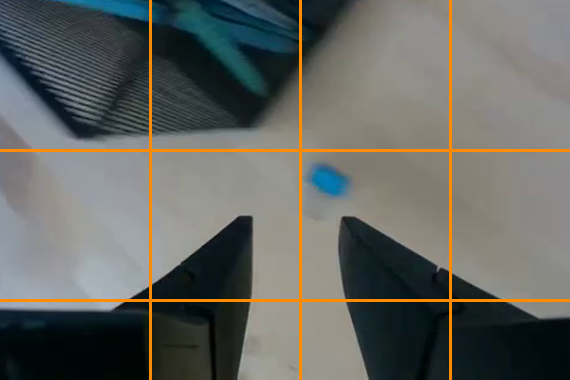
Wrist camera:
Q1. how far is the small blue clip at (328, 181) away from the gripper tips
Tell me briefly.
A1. approx 6.1 cm

